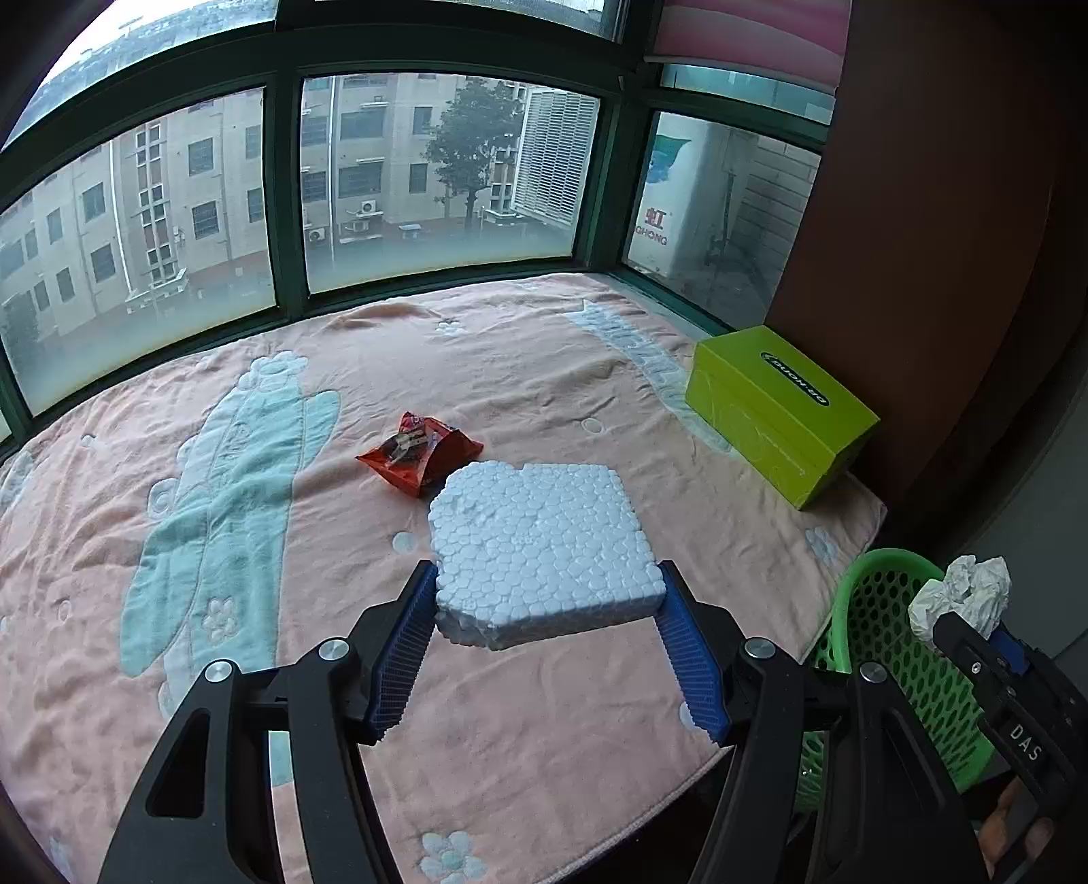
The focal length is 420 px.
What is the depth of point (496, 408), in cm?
44.9
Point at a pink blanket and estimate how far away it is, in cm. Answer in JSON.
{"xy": [202, 514], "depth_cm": 29.1}
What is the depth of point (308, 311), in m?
0.567
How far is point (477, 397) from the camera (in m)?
0.462
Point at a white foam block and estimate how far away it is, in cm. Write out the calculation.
Location: (542, 551)
Edges: (438, 559), (648, 543)
Size in pixels = √((648 − 438)² + (559 − 543)²) = 211 px
True size ≈ 5.8 cm
Depth = focal length × true size ÷ size in pixels = 420 × 5.8 ÷ 211 = 11.5 cm
